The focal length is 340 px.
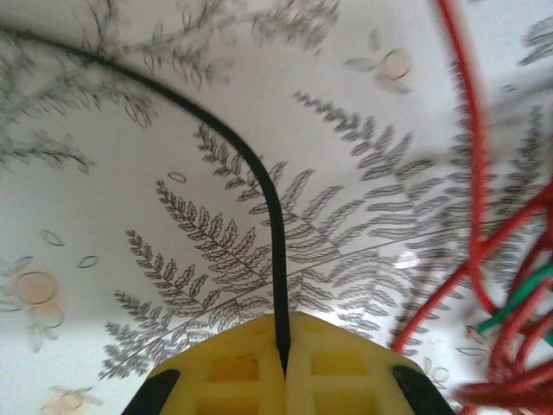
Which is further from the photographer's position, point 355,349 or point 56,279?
point 56,279

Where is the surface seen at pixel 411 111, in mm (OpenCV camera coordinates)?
(37, -27, 94)

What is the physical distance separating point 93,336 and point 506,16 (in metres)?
0.153

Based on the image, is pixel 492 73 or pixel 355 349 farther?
pixel 492 73

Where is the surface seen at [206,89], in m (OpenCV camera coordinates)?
(-0.020, -0.032, 0.090)

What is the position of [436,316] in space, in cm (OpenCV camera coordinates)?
(5.2, 3.6, 11.1)

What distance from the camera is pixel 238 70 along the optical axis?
0.089 m

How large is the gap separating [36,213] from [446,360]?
0.460 ft

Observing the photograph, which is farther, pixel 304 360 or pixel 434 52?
pixel 434 52

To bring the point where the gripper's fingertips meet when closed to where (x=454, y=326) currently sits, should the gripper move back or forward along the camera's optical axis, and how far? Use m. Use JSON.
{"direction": "forward", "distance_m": 0.019}

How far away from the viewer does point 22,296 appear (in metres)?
0.104

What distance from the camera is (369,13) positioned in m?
0.087

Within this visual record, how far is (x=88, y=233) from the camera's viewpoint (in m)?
0.099

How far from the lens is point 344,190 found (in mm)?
99

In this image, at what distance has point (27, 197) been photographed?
0.096m

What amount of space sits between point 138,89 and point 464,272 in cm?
11.1

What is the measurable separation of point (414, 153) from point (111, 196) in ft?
0.290

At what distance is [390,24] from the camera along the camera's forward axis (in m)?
0.088

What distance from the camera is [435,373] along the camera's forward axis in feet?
0.390

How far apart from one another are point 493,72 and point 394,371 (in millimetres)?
83

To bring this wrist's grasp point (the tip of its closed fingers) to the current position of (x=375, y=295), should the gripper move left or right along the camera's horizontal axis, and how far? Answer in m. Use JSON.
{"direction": "right", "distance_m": 0.029}

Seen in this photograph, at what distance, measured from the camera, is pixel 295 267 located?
105 mm

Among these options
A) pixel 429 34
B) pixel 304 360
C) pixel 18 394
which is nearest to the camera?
pixel 304 360

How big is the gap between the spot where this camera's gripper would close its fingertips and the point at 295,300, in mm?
15

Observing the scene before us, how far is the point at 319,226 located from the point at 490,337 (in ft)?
0.240

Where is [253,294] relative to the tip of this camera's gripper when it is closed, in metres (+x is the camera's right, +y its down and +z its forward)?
(-0.010, -0.007, 0.013)

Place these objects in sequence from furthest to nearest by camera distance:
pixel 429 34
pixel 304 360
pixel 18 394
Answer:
pixel 18 394 → pixel 429 34 → pixel 304 360
